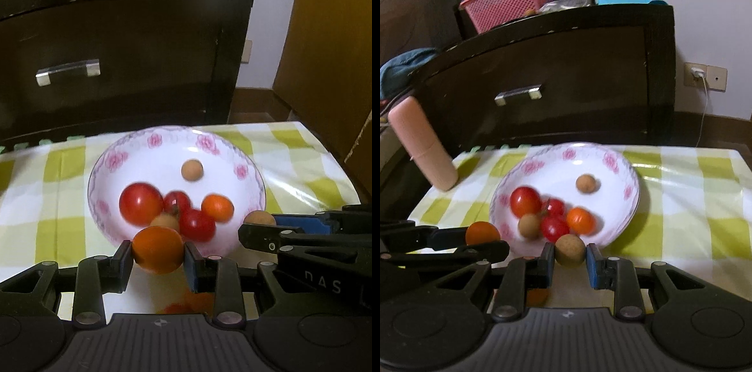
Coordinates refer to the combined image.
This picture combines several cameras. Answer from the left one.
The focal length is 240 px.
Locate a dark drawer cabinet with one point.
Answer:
(97, 55)

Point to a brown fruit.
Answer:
[165, 221]

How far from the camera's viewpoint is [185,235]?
21.8cm

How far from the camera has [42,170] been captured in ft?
0.90

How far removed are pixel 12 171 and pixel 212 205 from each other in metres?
0.27

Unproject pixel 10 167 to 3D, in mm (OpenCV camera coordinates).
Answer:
(-245, -29, 274)

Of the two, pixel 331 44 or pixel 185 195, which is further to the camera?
pixel 331 44

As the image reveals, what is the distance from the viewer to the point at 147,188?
0.22 metres

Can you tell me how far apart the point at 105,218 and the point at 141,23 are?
0.26m

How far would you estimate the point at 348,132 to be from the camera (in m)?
0.61

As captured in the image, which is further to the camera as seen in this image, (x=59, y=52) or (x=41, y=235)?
(x=59, y=52)

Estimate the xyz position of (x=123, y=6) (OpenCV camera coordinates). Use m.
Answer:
(-0.074, -0.238, 0.244)

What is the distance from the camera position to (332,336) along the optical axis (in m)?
0.05

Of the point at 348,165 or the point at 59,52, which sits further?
the point at 348,165

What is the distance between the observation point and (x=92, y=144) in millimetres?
311

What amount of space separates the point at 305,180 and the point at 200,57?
24.1 centimetres

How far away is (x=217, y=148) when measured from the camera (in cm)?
29.8

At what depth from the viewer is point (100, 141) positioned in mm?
315

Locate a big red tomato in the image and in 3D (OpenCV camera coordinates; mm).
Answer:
[141,203], at (-40, 16, 214)

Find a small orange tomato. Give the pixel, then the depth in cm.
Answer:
(217, 207), 22.9 cm

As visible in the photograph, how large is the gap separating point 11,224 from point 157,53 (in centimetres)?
30.3
